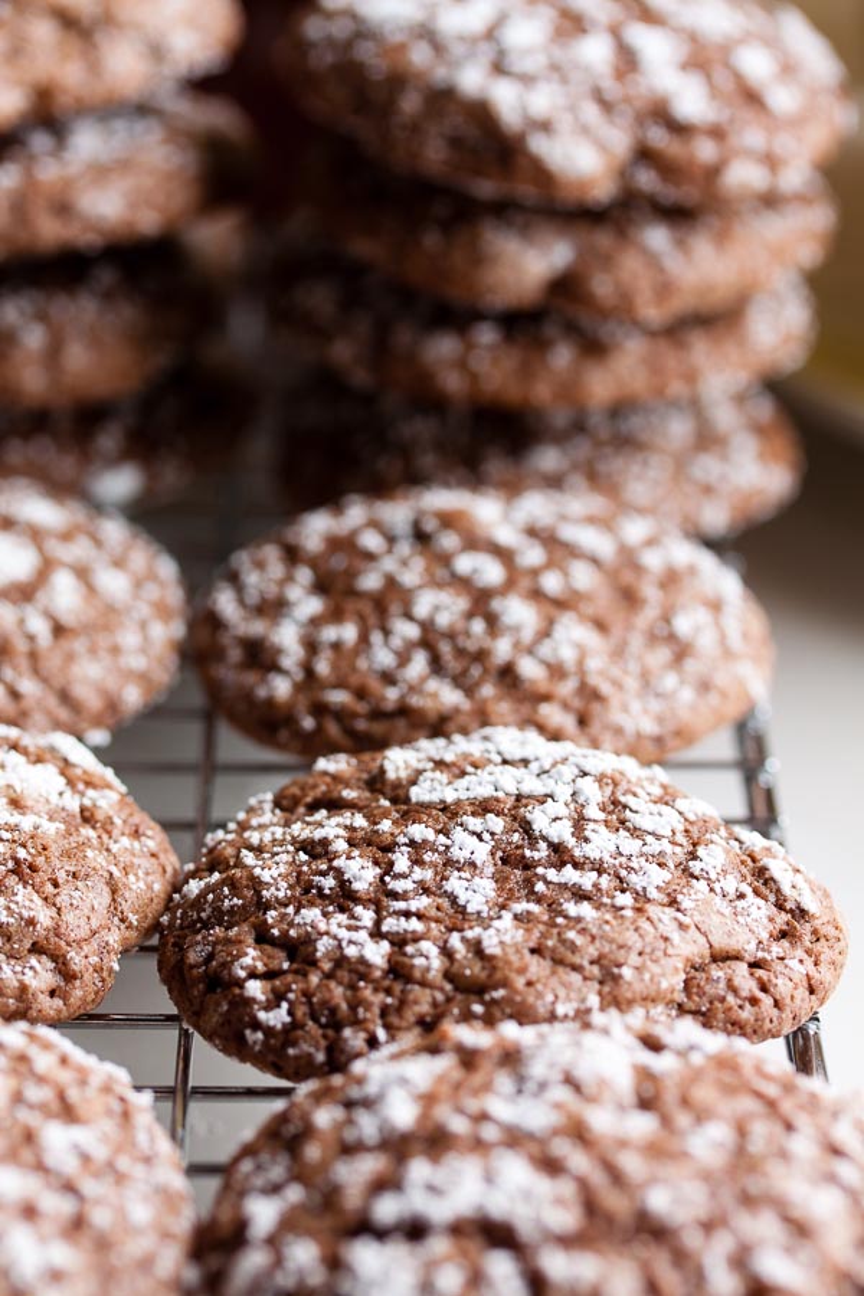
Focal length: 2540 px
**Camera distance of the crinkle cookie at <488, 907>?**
around 0.273 metres

